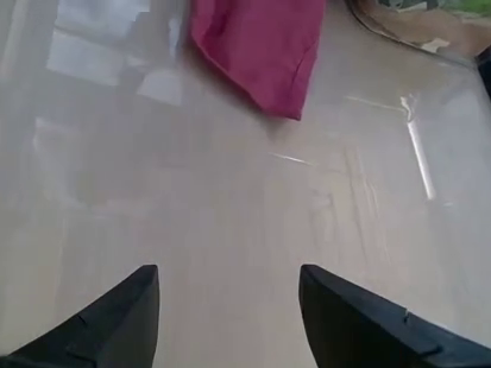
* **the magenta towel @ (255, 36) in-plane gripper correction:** right by 3.3cm / up by 8.0cm
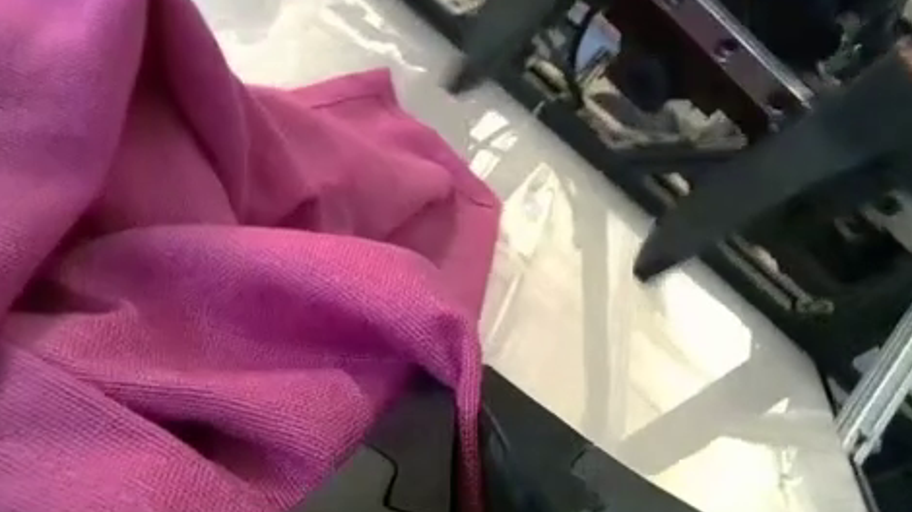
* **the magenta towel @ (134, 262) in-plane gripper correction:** left by 5.8cm / up by 2.1cm
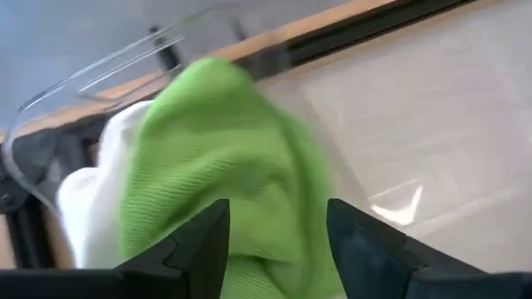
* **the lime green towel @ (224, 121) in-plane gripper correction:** left by 2.8cm / up by 2.2cm
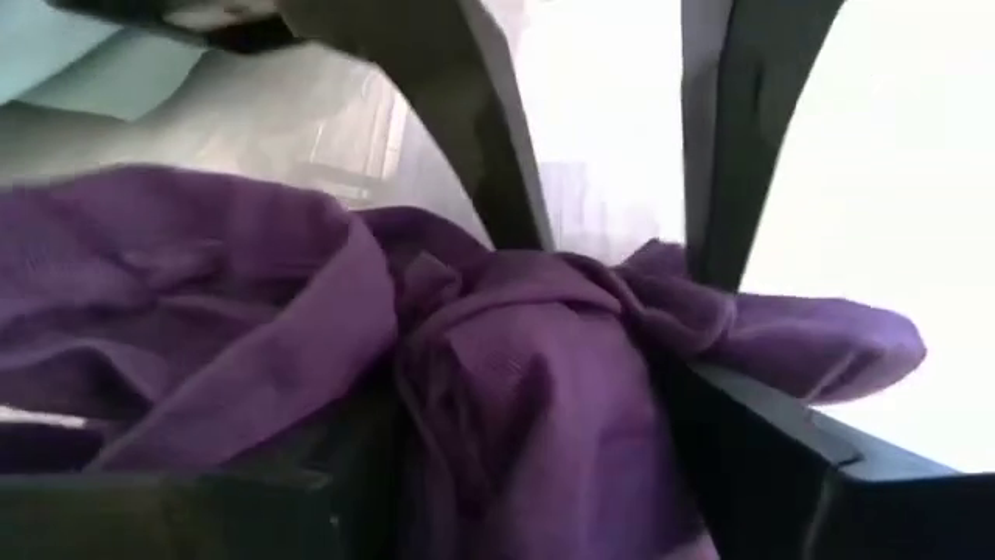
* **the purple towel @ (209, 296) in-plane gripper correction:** left by 6.6cm / up by 2.0cm
